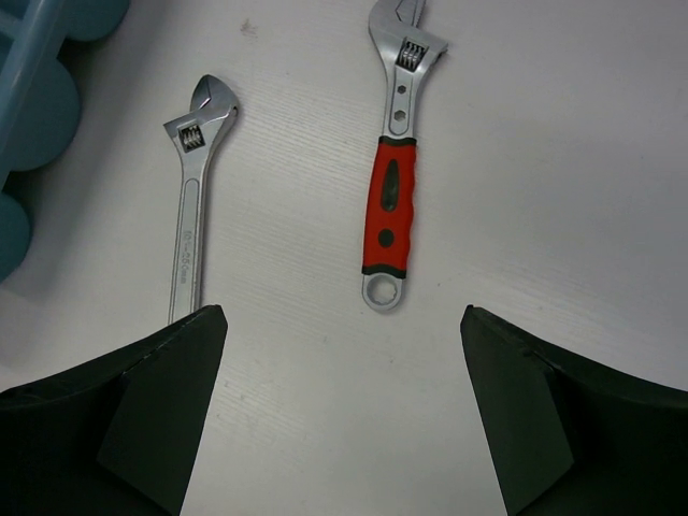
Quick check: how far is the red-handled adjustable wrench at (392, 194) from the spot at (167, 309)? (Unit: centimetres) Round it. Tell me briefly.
21 cm
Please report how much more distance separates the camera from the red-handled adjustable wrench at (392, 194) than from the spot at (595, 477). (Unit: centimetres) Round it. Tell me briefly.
Just about 25 cm.
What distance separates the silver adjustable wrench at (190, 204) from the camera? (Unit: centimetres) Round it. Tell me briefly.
Roughly 36 cm.
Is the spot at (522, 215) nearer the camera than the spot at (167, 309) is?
Yes.
